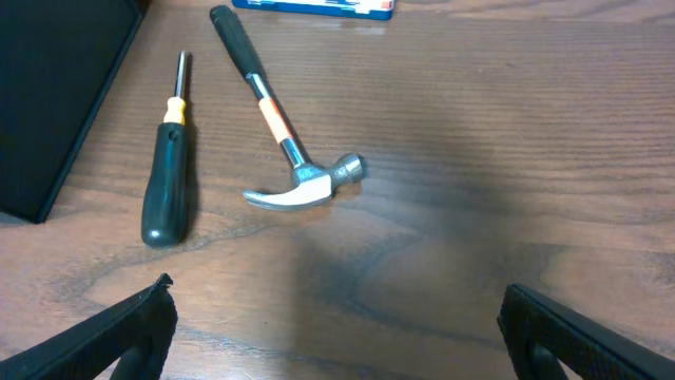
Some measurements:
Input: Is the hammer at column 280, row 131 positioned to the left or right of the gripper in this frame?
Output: left
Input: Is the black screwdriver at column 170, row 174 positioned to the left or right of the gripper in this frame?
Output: left
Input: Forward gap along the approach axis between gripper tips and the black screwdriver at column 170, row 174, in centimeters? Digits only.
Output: 10.4
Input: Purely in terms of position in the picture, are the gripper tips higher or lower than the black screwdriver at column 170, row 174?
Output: lower
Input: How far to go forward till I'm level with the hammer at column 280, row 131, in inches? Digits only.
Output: 5.2
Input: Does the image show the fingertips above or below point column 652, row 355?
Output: above
